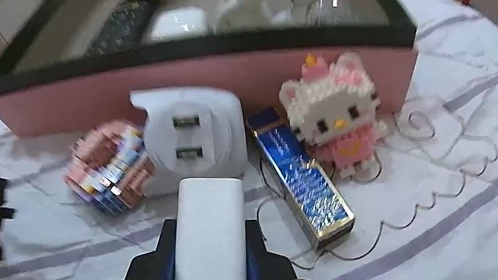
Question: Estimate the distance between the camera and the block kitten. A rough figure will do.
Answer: 5 inches.

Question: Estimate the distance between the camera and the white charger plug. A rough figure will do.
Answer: 4 inches.

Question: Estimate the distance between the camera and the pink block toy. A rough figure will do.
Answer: 6 inches.

